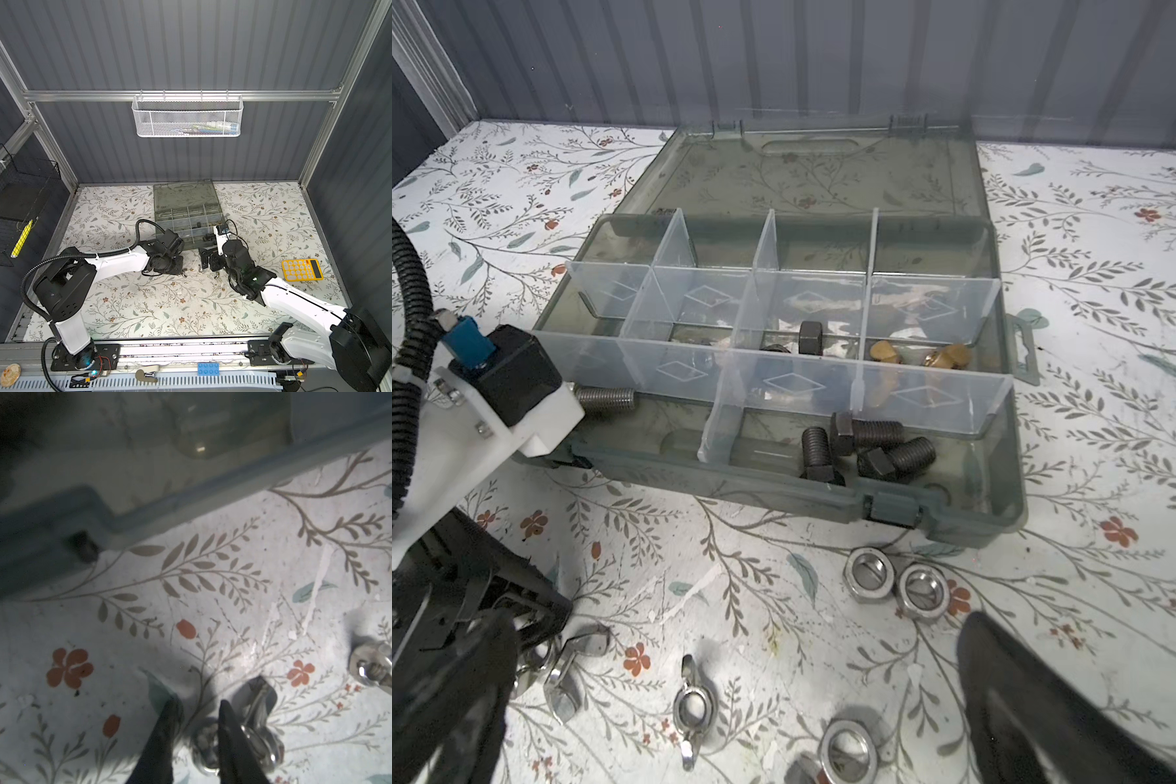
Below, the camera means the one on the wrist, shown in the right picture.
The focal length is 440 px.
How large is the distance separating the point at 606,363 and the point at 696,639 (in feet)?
0.543

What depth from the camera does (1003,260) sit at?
35.3 centimetres

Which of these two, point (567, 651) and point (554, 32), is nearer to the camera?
point (567, 651)

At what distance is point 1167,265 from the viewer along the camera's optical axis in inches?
13.24

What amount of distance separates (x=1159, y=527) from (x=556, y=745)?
31.4 cm

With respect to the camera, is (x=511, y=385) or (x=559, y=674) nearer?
(x=511, y=385)

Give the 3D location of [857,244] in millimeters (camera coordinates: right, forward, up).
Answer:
(54, 341, 105)

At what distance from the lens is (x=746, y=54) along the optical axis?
0.469 m

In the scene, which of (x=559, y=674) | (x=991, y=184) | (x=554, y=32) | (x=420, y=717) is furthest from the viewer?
(x=554, y=32)

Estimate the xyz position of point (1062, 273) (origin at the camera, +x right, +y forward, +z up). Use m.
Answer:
(0.198, 0.341, 0.080)

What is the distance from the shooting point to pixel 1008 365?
24.3 centimetres

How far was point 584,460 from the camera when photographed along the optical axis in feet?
0.821

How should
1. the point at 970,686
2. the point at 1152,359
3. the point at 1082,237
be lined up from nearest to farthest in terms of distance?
the point at 970,686 → the point at 1152,359 → the point at 1082,237

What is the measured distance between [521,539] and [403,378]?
0.535ft

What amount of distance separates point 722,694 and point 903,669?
8.7 centimetres

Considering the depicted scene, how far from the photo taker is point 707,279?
298 millimetres

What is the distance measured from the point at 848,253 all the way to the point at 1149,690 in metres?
0.282

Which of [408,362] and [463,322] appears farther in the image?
[463,322]

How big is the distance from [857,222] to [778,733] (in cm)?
29.1

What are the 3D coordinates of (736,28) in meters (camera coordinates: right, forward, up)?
(-0.051, 0.452, 0.355)

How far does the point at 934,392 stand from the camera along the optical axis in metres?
0.245

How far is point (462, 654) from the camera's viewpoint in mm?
73

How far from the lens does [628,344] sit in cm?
26.4
